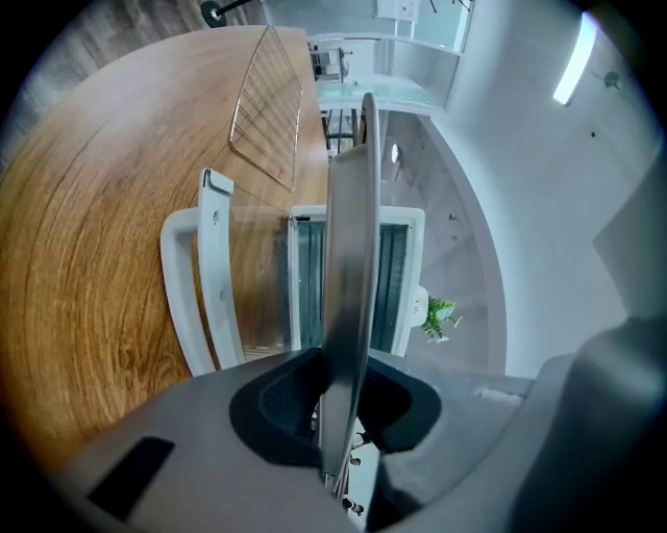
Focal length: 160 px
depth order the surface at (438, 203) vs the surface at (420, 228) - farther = The surface at (438, 203)
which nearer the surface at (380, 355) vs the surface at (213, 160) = The surface at (380, 355)
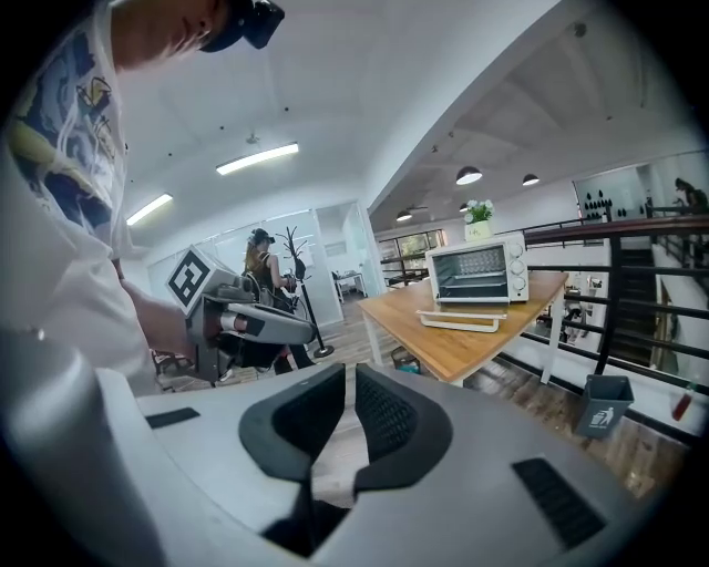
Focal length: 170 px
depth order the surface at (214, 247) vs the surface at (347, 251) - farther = The surface at (347, 251)
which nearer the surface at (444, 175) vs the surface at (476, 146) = The surface at (476, 146)
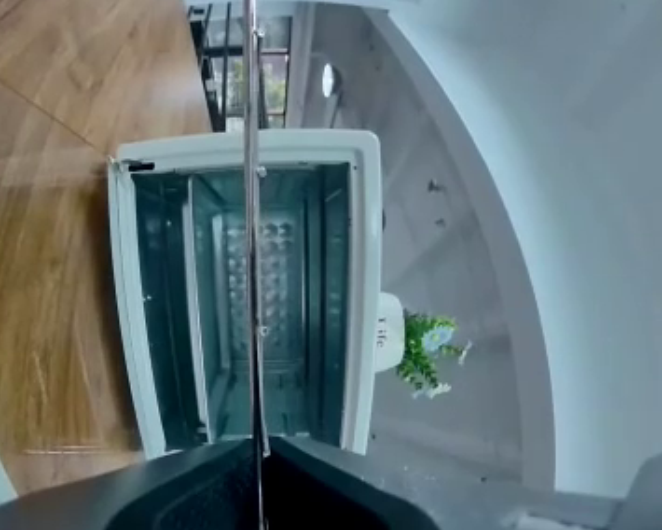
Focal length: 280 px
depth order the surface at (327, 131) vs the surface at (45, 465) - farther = The surface at (327, 131)
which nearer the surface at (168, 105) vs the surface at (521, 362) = The surface at (168, 105)
